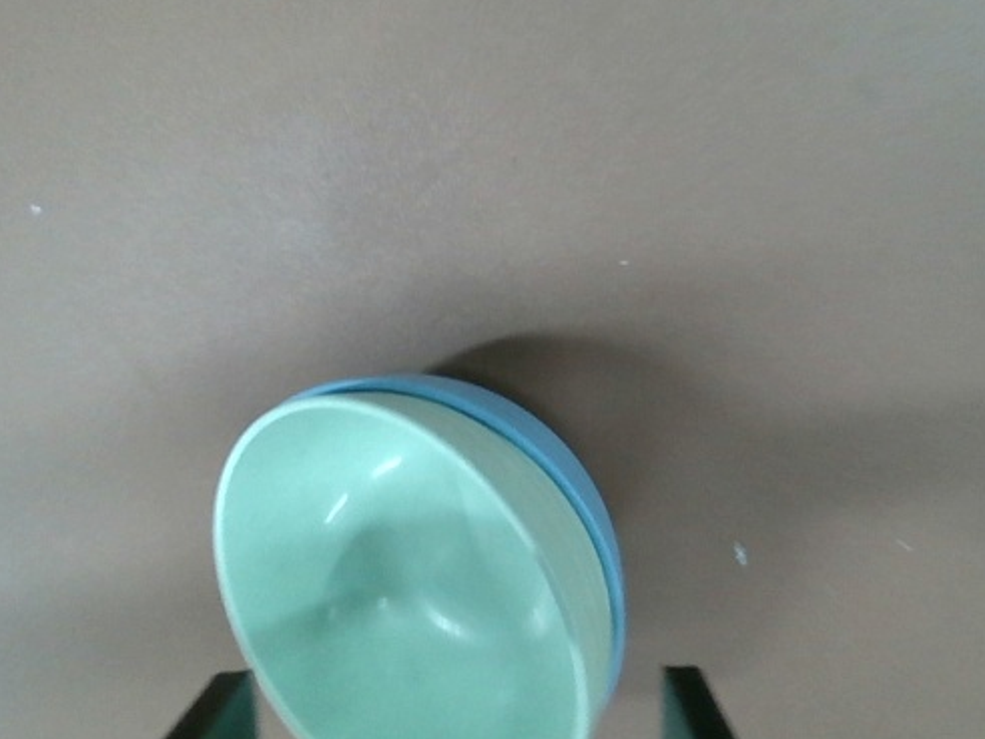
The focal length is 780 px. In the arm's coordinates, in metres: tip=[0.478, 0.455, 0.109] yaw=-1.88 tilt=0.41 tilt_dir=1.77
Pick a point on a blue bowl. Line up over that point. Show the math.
Blue bowl: pixel (592, 525)
Spot straight below the gripper: (590, 490)
Error right in the image ≈ 0.012 m
Error up in the image ≈ 0.010 m (measured parallel to the ground, though from here the point appears below the landing spot)
Image right, in the arm's axes = (cos(yaw), sin(yaw)) = (cos(-1.88), sin(-1.88)) = (-0.304, -0.953)
Image up, in the arm's axes = (-sin(yaw), cos(yaw)) = (0.953, -0.304)
Move = error right * image right + error up * image up = 0.012 * (-0.304, -0.953) + 0.010 * (0.953, -0.304) = (0.006, -0.014) m
Target = tip + move = (0.478, 0.455) + (0.006, -0.014) = (0.484, 0.441) m
Distance to move = sqrt(0.006^2 + (-0.014)^2) = 0.015 m
Lined up to begin with (within 0.02 m)? 0.015 < 0.02, so yes
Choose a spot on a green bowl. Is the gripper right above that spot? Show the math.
Green bowl: pixel (408, 613)
Spot straight below the gripper: (590, 490)
Error right in the image ≈ -0.063 m
Error up in the image ≈ -0.050 m
Image right, in the arm's axes = (cos(yaw), sin(yaw)) = (cos(-1.88), sin(-1.88)) = (-0.304, -0.953)
Image up, in the arm's axes = (-sin(yaw), cos(yaw)) = (0.953, -0.304)
Move = error right * image right + error up * image up = -0.063 * (-0.304, -0.953) + (-0.050) * (0.953, -0.304) = (-0.028, 0.075) m
Target = tip + move = (0.478, 0.455) + (-0.028, 0.075) = (0.450, 0.530) m
Distance to move = sqrt((-0.028)^2 + 0.075^2) = 0.080 m
Lined up (within 0.02 m)? 0.080 >= 0.02, so no
